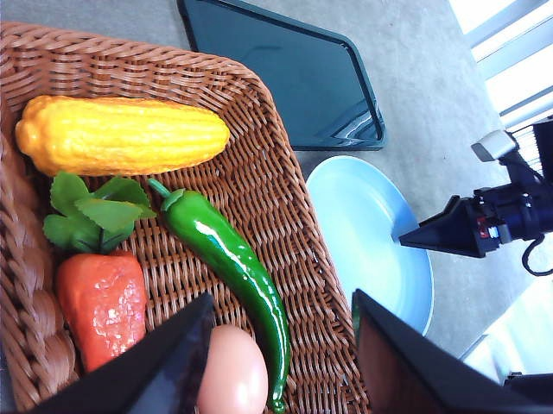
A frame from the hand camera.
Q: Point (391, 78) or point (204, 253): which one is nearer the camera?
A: point (204, 253)
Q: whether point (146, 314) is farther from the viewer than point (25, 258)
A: yep
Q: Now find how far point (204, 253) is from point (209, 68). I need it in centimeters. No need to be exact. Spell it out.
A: thirteen centimetres
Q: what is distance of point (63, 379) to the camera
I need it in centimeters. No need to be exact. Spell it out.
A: seventeen centimetres
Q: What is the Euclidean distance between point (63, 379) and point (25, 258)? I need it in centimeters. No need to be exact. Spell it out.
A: six centimetres
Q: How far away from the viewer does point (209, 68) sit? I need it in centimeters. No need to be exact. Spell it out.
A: twenty-eight centimetres
